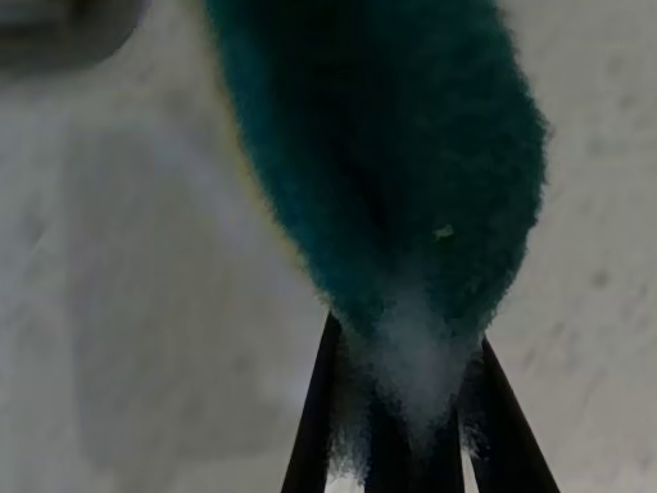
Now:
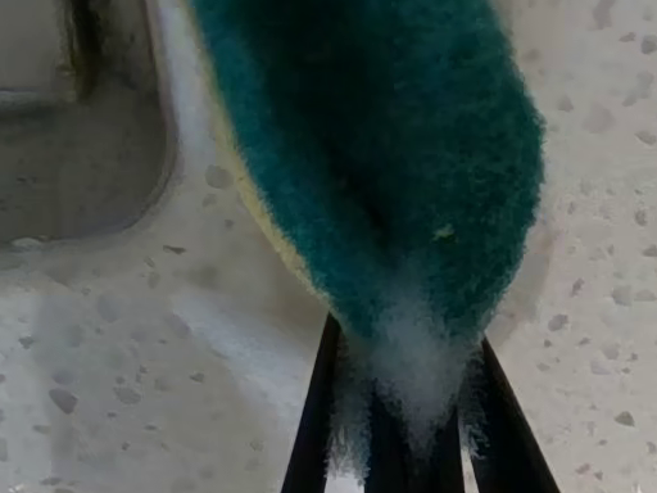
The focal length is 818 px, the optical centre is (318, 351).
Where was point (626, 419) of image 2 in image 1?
[605, 374]
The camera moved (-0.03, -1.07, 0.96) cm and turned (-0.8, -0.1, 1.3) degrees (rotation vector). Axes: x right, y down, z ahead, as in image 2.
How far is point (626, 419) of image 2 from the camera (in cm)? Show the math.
Same point in image 1: (605, 374)
Lens distortion: small
With the camera's turn undone = (605, 374) rotated by (0.8, 0.1, -1.3) degrees = (607, 356)
Parallax in y = 356 - 419 = -63 px
Pixels from centre = 356 - 351 = 5 px
Depth = (focal length * move down - pixels from centre * move ahead) / parallax = (818 * (-1.07) - 5 * 0.96) / (-63) = (-875.26 - 4.8) / (-63) = -880.06 / (-63) = 14.0 cm
